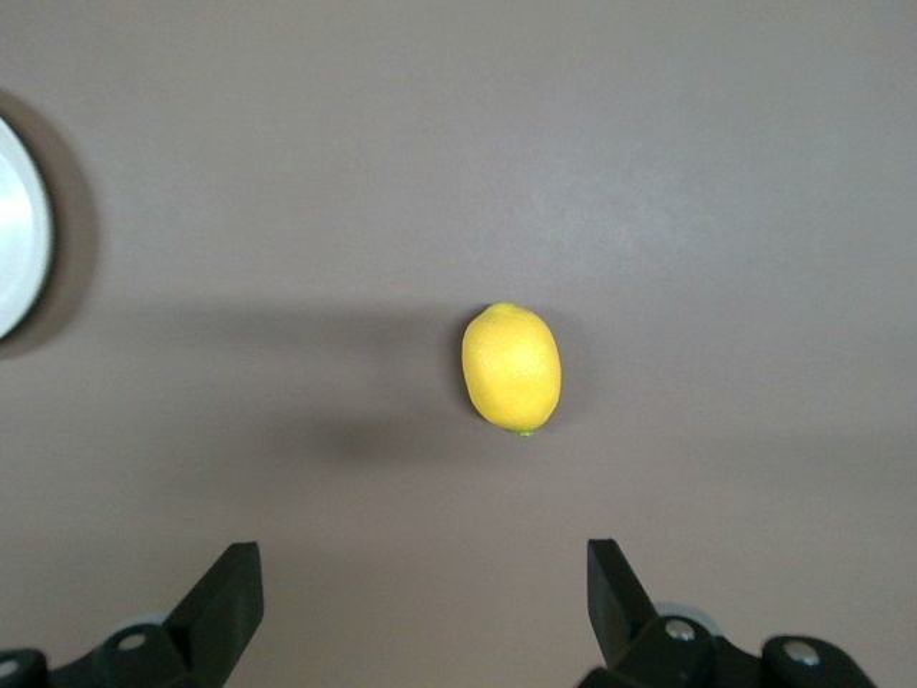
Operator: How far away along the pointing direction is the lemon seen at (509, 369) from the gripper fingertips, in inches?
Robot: About 7.3 inches.
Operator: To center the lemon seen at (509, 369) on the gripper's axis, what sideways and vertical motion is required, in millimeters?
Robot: Right by 42 millimeters; up by 24 millimeters.
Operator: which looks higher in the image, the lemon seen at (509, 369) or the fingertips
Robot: The lemon seen at (509, 369).
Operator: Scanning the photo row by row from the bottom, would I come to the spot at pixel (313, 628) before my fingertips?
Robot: Yes.
